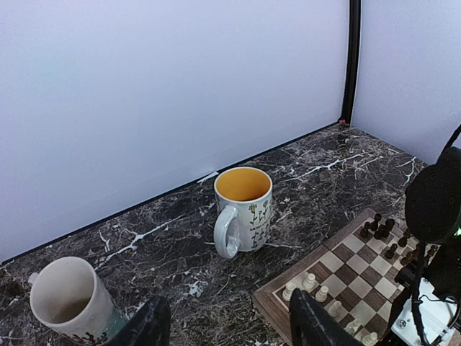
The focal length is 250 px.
you're the gripper. is the mug at (x=242, y=187) less than 70 centimeters from your fingertips? (yes/no)
yes
Relative to the gripper, how far over to the left or right is the white pawn at (x=324, y=291)?
right by 12.7 centimeters
Fingertips to the board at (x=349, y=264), what's the distance?
approximately 31.8 centimeters
